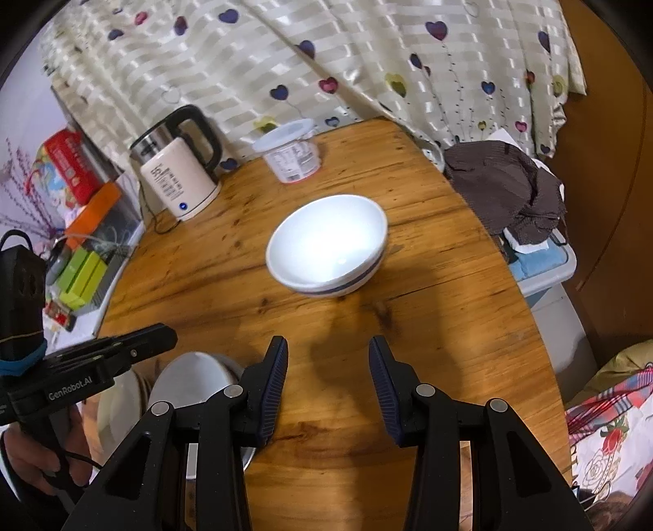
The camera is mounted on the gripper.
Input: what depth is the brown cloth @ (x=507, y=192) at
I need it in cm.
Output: about 46.2 cm
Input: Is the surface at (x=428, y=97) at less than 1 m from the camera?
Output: yes
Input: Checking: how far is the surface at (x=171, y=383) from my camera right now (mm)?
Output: about 180 mm
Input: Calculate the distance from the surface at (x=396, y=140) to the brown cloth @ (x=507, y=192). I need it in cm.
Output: about 30.9 cm
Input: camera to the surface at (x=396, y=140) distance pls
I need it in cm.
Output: about 41.9 cm
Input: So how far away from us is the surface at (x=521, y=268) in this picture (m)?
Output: about 0.493 m
